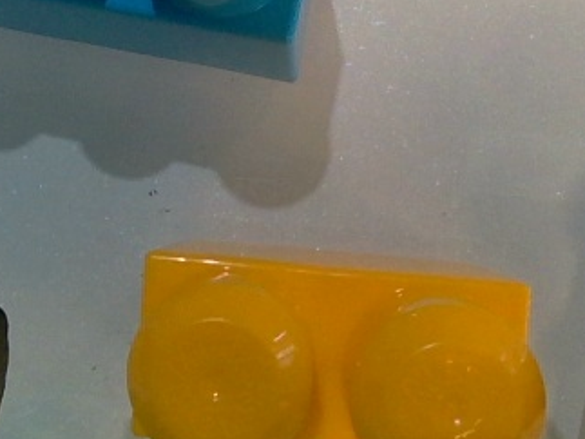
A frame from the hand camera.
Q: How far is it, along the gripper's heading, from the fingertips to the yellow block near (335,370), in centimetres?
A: 0.6 centimetres
